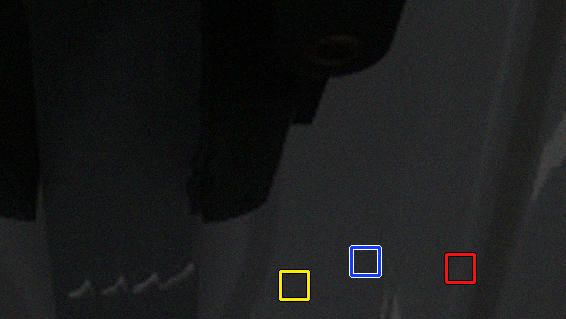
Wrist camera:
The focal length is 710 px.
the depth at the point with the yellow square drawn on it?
178 millimetres

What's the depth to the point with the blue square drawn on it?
180 millimetres

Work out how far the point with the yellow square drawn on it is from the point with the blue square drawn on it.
19 millimetres

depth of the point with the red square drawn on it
186 millimetres

